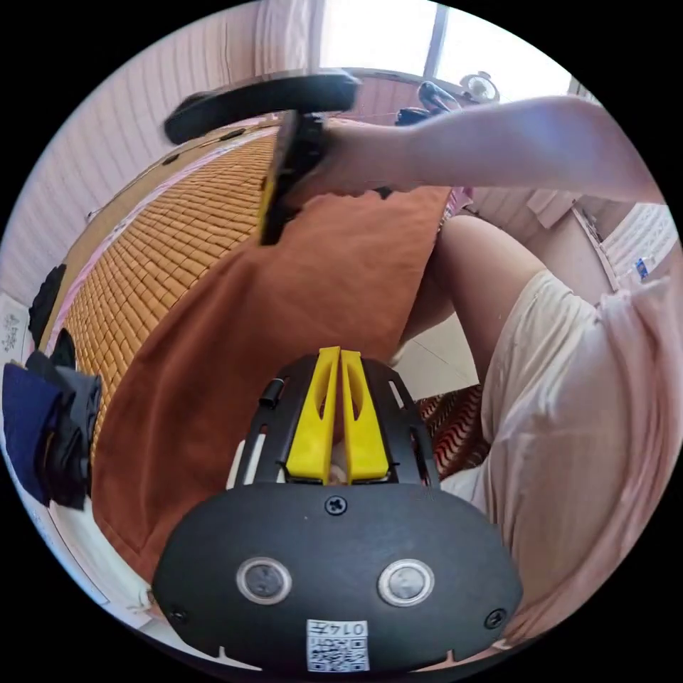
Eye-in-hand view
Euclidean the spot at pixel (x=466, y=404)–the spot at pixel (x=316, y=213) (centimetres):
58.3
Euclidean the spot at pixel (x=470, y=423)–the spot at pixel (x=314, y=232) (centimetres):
52.9
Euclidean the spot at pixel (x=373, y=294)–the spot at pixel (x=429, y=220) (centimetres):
31.5
